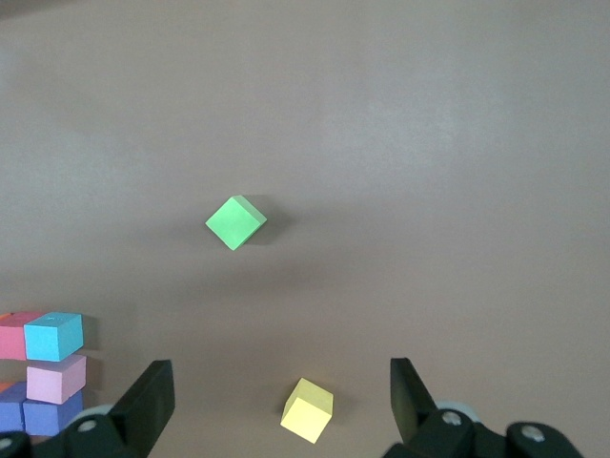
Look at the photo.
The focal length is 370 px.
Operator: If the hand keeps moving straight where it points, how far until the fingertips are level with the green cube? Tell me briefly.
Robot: 38.5 centimetres more.
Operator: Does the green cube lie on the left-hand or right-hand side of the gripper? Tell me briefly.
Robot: Left.
